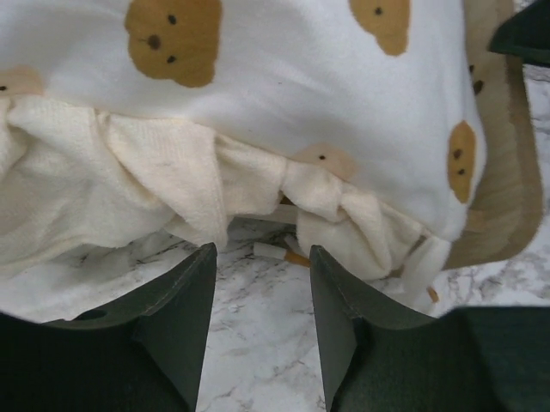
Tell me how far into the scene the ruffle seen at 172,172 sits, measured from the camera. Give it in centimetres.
14.2 cm
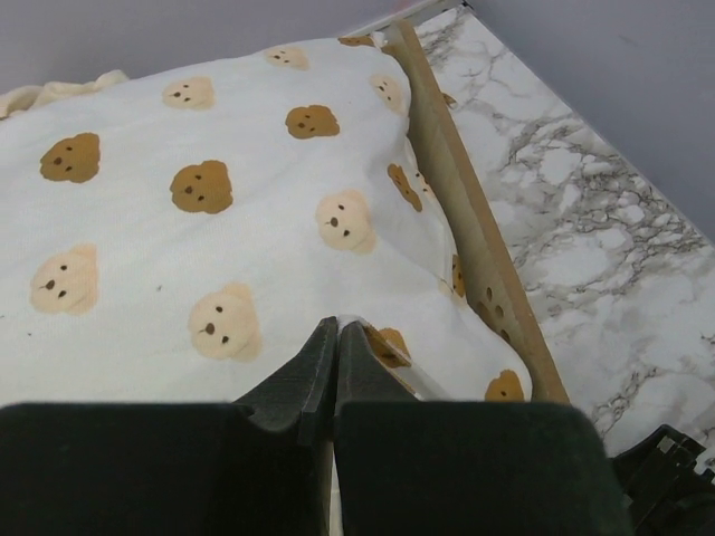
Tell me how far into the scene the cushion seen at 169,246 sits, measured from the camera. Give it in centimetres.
22.6 cm
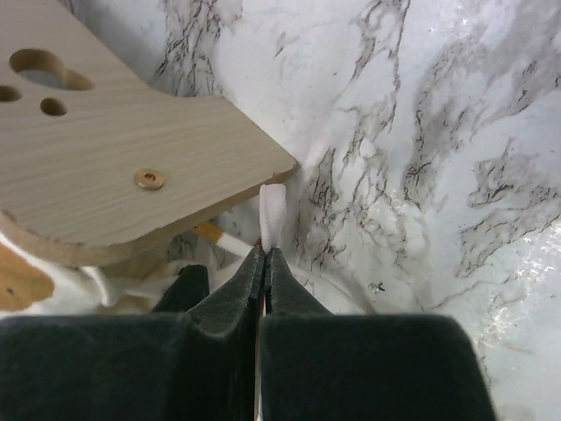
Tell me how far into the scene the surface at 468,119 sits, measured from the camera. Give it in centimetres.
16.0 cm
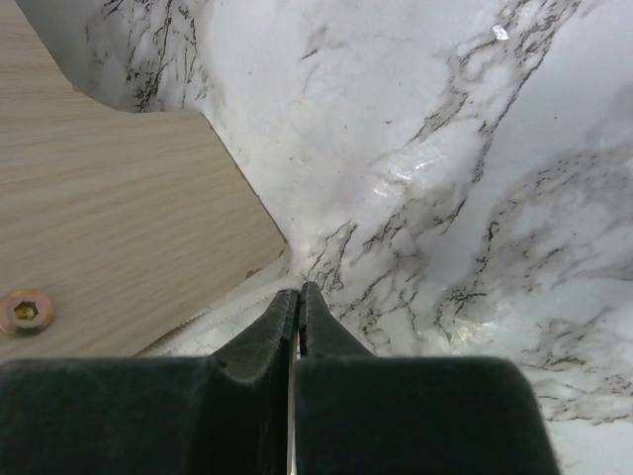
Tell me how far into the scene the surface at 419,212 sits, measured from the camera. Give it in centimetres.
13.9 cm
